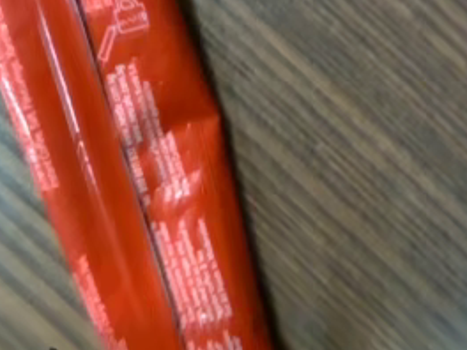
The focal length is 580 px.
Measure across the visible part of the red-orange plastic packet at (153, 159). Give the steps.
Actual span ≈ 3.1 cm
Edge pixels: (44, 199), (220, 136)
Apparent span = sqrt((220 - 44)^2 + (199 - 136)^2) = 187 px
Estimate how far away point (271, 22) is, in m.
0.090
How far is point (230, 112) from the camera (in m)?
0.095
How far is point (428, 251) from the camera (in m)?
0.092
